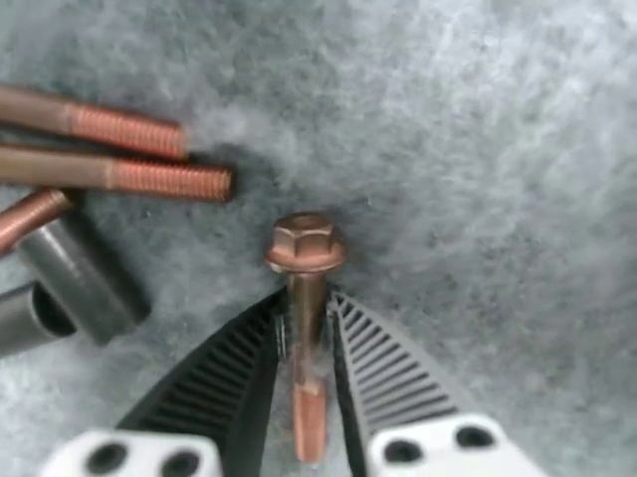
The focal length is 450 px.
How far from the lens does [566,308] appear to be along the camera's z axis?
0.372 ft

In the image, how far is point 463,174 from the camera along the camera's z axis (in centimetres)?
10.6

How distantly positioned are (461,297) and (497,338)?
0.60 inches

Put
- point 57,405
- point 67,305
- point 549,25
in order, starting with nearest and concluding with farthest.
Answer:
point 549,25, point 67,305, point 57,405

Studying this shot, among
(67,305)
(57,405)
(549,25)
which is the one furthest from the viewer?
(57,405)

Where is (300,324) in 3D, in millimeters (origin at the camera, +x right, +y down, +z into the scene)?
(-5, 22, 116)

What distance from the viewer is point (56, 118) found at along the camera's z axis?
106 mm

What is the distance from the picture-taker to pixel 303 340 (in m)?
0.117

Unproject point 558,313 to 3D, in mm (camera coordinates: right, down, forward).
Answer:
(61, 19, 114)

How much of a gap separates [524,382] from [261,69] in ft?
0.346

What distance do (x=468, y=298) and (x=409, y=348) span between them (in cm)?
2.6

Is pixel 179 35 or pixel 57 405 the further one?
pixel 57 405

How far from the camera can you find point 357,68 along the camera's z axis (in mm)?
102

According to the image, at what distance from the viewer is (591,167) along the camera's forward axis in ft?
0.335

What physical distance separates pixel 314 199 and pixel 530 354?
0.070 metres

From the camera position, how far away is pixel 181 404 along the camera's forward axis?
8.7 cm

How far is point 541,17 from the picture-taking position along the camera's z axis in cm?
9.4

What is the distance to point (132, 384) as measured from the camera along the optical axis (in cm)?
13.9

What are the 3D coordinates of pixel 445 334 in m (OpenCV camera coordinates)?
(0.034, 0.025, 0.120)

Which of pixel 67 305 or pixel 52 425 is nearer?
pixel 67 305

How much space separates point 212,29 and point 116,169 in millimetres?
40

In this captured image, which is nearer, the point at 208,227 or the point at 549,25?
the point at 549,25
